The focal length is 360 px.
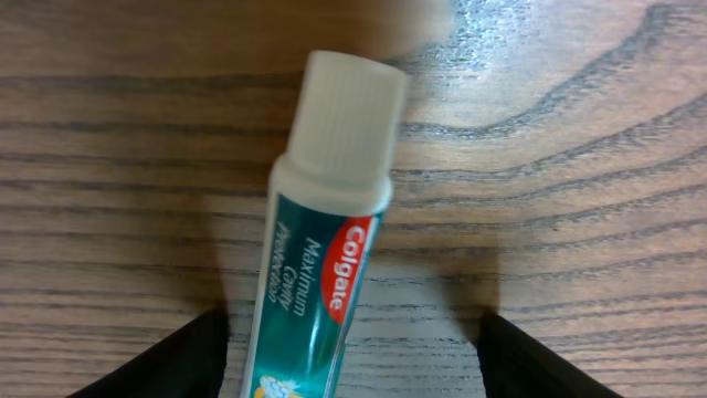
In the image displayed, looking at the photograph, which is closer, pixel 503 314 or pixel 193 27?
pixel 193 27

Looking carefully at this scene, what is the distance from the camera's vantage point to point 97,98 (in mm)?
73

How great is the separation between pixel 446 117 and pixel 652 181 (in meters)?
0.049

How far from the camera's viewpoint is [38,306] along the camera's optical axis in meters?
0.095

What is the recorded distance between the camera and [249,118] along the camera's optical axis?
0.075 m

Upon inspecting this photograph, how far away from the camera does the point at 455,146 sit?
0.076 m

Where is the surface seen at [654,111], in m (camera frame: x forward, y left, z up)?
(0.073, -0.062, 0.018)

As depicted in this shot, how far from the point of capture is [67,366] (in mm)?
104

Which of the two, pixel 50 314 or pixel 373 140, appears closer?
pixel 373 140

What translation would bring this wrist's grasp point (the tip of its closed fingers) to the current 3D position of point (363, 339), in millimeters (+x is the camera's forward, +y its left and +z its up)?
(3, -3, -5)

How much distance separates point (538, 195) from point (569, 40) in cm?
3.2

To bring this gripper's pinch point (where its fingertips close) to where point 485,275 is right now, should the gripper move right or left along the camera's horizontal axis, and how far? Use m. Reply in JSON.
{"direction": "right", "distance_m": 0.034}

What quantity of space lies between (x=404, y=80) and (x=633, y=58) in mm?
45

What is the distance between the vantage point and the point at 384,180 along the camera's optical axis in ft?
0.237

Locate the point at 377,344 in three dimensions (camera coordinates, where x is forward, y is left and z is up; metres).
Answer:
(0.099, -0.006, -0.040)

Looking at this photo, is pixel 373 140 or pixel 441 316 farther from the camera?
pixel 441 316

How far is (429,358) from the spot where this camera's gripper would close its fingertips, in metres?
0.025

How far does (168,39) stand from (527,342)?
95 millimetres

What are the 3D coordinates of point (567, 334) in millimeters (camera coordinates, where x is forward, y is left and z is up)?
(97, -58, -37)

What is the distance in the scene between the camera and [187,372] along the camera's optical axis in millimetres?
74

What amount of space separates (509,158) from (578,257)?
1.28 inches

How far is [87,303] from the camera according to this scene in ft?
0.311

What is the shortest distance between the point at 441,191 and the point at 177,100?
0.195ft

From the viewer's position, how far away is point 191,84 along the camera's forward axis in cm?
7.2
